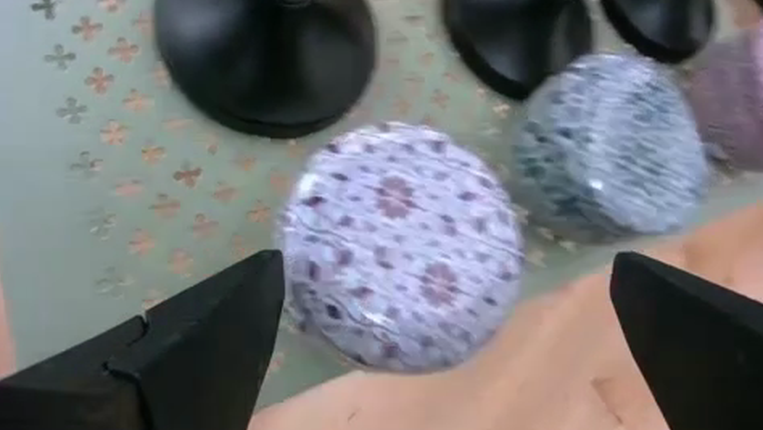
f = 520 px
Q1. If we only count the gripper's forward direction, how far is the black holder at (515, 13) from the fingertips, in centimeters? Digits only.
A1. 11.9

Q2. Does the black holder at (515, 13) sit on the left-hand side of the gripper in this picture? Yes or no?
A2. No.

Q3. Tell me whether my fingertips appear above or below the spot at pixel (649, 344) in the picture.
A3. Above.

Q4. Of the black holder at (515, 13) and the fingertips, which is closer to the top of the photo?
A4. The black holder at (515, 13).

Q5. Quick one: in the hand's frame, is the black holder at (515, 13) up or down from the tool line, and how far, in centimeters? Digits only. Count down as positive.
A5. -4.8

